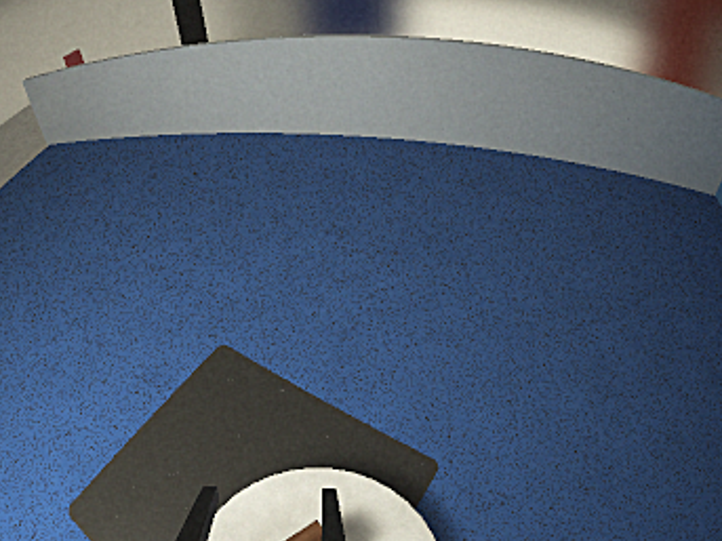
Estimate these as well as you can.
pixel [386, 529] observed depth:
35 cm.
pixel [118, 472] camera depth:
39 cm.
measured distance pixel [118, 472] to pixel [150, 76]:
83 cm.
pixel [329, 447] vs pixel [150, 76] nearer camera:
Pixel [329, 447].
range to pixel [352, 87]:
83 cm.
